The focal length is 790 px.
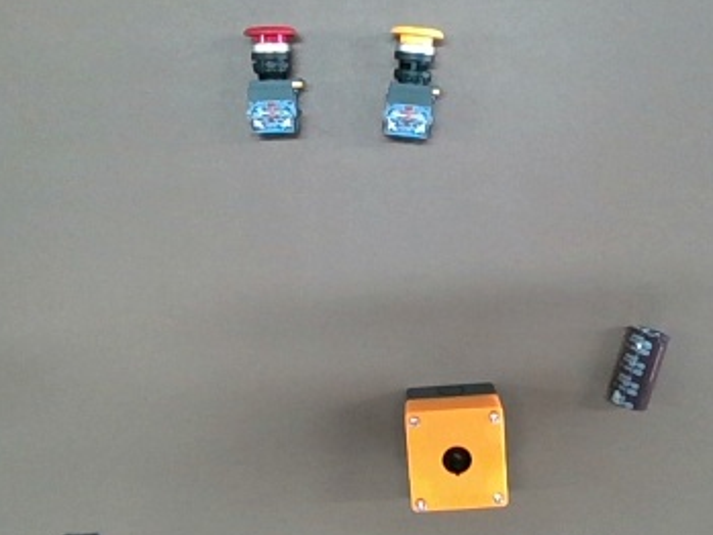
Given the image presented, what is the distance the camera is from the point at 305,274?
63.3cm

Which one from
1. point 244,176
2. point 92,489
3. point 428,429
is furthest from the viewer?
point 92,489

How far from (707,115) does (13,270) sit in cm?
56.1

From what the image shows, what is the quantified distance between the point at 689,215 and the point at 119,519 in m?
0.531

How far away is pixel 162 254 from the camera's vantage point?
63.9cm

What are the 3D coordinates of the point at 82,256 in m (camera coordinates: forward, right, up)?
(0.644, -0.219, 0.009)

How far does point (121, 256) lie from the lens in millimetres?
642

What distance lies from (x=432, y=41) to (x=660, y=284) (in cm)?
26.0

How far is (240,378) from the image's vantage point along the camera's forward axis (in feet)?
2.134

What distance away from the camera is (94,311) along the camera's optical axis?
65.1 centimetres

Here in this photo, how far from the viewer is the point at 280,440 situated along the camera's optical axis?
656 millimetres

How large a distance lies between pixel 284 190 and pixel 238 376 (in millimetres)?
157

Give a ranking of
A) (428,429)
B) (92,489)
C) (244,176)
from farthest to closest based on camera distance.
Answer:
1. (92,489)
2. (244,176)
3. (428,429)

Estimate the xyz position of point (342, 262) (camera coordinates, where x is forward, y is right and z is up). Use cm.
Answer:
(62.9, -1.1, 0.4)

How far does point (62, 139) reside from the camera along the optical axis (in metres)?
0.630

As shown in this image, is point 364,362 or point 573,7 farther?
point 364,362

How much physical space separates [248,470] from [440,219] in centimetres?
26.3

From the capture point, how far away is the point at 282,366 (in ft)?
2.120

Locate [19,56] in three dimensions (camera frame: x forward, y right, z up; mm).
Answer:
(622, -260, 163)

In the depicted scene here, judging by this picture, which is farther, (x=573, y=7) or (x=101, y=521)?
(x=101, y=521)

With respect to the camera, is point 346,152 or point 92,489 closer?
point 346,152

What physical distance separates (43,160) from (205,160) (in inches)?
5.06

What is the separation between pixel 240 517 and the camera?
670 millimetres
